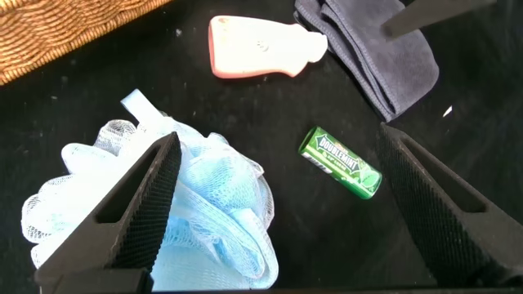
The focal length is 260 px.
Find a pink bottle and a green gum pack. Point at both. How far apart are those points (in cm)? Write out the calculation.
Pink bottle: pixel (258, 47), depth ≈ 23.1 cm
Green gum pack: pixel (322, 149), depth ≈ 24.0 cm
Offset in the image plane ≈ 10.7 cm
Depth offset = 24.0 − 23.1 = 0.9 cm
Distance = √(offset in the image plane² + depth offset²) = √(10.7² + 0.9²) = 10.7 cm
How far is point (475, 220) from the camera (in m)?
0.07
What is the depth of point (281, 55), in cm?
24.1
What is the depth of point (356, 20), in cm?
25.9
